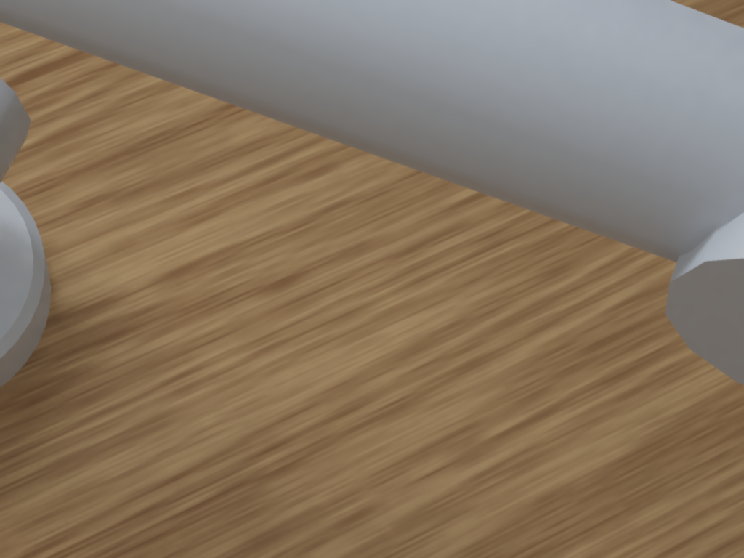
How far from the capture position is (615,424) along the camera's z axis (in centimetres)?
62.4

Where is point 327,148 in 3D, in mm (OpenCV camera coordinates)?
(-19, -57, 658)

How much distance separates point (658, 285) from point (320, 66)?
348mm

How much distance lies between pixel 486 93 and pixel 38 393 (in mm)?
323

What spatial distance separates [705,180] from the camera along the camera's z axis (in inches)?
13.47

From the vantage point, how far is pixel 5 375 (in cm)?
59.2

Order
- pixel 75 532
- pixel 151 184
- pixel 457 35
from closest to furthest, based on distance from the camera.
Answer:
pixel 457 35 < pixel 75 532 < pixel 151 184

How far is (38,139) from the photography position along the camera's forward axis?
0.645 m

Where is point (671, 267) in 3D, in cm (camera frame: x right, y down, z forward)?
(13.0, -0.5, 65.4)

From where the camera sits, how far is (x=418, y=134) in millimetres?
343

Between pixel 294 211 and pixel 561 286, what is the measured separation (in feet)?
0.388

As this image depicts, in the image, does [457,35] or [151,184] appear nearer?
[457,35]

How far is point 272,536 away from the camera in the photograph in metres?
0.591

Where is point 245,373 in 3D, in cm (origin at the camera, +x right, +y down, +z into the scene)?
(-5.2, 3.9, 61.5)

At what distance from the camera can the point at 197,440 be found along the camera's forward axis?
1.977ft

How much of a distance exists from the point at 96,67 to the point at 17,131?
15.2cm

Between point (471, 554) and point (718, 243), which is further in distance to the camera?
point (471, 554)

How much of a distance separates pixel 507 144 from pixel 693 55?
0.153ft

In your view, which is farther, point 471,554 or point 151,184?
point 151,184

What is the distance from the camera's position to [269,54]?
0.333 metres

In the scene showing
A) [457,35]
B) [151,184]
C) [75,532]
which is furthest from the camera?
[151,184]

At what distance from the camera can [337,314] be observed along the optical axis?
62.9 centimetres

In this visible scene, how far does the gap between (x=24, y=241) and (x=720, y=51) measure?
0.328 m
